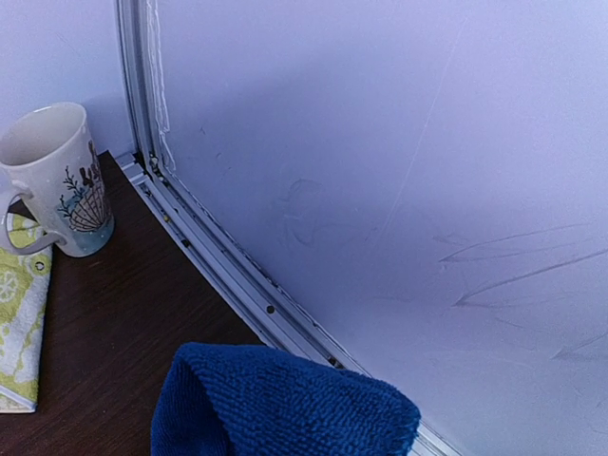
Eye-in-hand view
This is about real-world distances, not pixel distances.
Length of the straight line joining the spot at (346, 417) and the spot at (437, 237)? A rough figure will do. 0.13 meters.
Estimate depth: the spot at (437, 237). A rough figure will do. 0.18 meters.
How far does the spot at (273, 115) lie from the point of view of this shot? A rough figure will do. 0.23 meters.
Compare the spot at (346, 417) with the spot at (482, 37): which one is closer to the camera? The spot at (346, 417).
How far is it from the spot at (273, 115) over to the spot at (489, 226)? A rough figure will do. 0.16 meters.
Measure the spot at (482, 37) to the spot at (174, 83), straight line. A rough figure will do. 0.31 meters.
